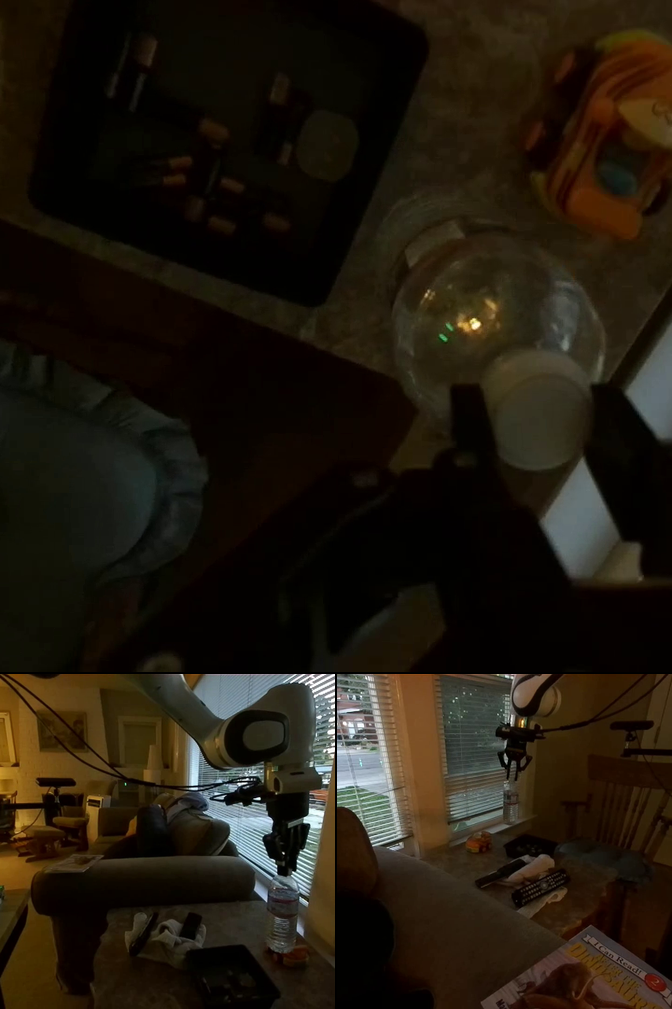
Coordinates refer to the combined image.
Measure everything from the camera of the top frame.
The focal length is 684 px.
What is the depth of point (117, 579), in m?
0.655
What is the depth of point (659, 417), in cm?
60.3
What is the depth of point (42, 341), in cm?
77.2
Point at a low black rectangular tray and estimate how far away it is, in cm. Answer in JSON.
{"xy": [207, 46], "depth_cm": 38.7}
